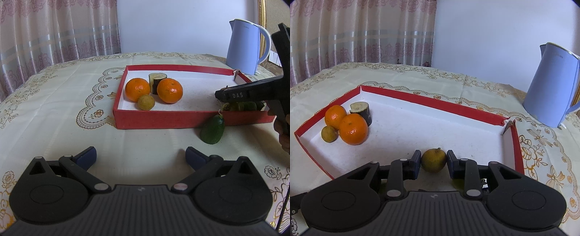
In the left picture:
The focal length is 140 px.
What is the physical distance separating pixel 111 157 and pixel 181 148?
8.7 centimetres

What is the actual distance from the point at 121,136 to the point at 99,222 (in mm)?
145

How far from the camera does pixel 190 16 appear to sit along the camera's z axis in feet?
2.767

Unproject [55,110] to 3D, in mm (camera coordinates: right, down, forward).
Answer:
(-174, -9, 235)

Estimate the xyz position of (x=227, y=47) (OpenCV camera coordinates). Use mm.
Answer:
(741, -581, 885)

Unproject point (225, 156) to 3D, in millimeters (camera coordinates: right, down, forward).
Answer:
(107, 53, 143)

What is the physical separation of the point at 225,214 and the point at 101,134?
17.5 cm

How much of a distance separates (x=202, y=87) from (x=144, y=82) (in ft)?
0.484

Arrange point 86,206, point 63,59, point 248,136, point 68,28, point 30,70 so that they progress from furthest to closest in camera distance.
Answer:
point 63,59 > point 68,28 > point 30,70 > point 248,136 > point 86,206

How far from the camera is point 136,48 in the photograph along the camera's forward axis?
118.2 centimetres

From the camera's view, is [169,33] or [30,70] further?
[169,33]

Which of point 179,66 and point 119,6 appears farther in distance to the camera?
point 119,6

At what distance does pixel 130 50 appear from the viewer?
3.994ft

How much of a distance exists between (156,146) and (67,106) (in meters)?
0.195

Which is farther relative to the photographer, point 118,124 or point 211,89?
point 211,89

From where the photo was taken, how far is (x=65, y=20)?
2.086ft

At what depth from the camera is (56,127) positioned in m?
0.197

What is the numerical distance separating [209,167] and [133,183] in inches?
3.15

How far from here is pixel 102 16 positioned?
92.9 cm

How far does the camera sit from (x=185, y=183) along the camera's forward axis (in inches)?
2.45

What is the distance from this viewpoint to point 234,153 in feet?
0.473

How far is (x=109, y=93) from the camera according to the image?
27.7 centimetres

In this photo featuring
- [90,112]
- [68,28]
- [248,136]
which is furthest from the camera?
[68,28]
